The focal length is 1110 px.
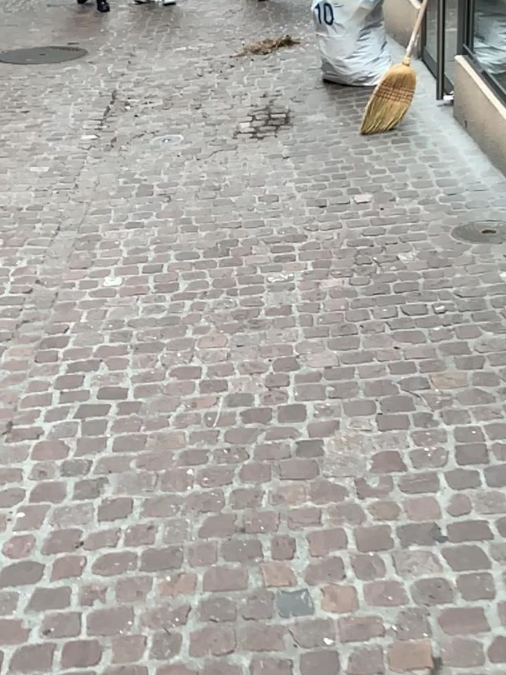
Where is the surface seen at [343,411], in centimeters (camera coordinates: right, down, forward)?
(26, 22, 323)

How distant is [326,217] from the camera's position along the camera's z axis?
15.7 ft

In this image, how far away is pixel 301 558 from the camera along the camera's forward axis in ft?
8.55

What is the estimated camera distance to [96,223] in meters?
4.95

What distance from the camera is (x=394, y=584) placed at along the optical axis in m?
2.48

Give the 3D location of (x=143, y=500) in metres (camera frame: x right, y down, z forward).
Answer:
(-0.29, 0.43, 2.90)

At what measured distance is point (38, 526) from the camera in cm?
283

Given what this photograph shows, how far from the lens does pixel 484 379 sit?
3326 mm

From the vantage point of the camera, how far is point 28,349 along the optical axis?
3.82m

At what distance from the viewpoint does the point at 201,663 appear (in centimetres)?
230

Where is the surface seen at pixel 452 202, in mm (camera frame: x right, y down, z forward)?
(877, -594, 4891)

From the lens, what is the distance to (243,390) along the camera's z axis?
3.41 meters
